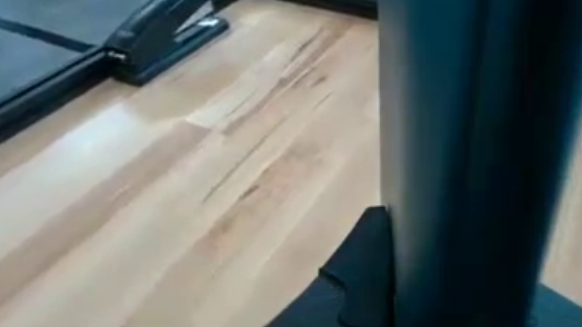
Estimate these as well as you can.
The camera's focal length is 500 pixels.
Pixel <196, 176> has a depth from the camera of 34.9 centimetres.
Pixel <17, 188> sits 35.9 centimetres from the camera.
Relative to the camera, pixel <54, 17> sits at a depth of 290.9 centimetres.
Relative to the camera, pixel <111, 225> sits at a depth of 32.2 centimetres.
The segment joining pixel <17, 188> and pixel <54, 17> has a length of 289.1 centimetres.
